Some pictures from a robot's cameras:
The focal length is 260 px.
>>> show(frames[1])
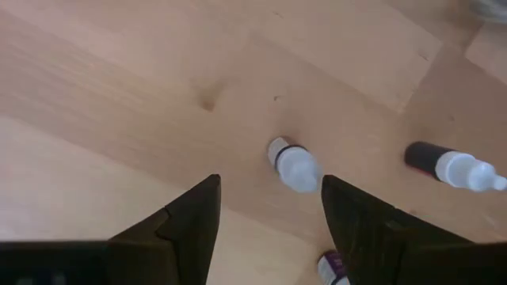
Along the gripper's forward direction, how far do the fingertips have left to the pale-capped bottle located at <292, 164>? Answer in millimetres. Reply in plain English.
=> Roughly 8 mm.
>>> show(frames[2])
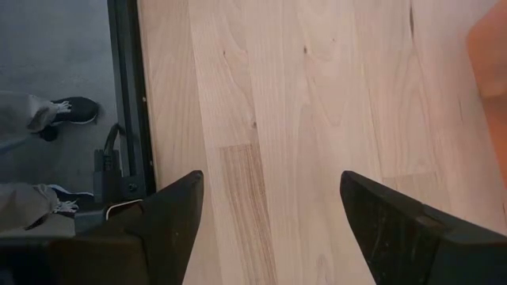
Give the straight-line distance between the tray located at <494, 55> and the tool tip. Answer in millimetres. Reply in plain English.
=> It measures 178 mm.
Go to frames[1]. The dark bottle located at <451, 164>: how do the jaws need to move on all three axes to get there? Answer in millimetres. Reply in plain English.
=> 91 mm right, 0 mm up and 22 mm forward in the hand's frame.
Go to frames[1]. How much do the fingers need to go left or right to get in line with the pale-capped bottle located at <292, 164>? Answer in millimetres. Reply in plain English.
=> Estimate: 7 mm right.
